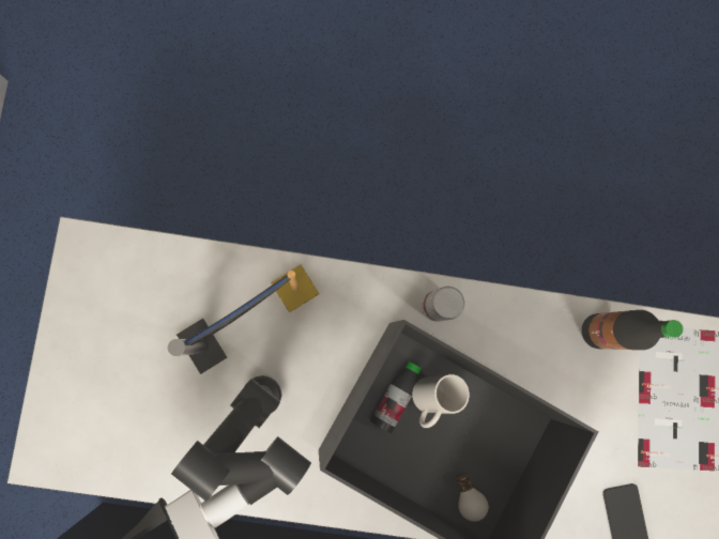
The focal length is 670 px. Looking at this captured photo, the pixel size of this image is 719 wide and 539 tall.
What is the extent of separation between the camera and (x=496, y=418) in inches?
55.30

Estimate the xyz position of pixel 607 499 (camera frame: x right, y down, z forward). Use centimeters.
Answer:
(51.4, 47.9, 139.9)

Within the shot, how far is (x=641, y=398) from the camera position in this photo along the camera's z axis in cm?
143.5

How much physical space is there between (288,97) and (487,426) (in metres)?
1.353

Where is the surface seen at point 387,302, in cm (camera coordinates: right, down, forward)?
(5.9, 6.9, 141.6)

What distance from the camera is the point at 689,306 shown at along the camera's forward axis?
2.294 meters

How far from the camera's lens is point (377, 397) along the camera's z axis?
4.562ft

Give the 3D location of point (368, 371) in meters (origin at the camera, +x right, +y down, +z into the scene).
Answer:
(0.017, 0.195, 1.279)

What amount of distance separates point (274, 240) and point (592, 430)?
128.7cm

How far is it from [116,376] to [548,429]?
0.896 meters

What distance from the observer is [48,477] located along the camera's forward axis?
4.356ft

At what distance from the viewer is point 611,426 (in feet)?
4.673

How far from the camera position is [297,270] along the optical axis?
4.574ft

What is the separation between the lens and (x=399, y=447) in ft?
4.538

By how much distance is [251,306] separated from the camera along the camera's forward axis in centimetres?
114.7

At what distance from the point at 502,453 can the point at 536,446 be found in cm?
7.4

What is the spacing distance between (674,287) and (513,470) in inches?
48.32

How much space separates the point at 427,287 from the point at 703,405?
64.3 cm
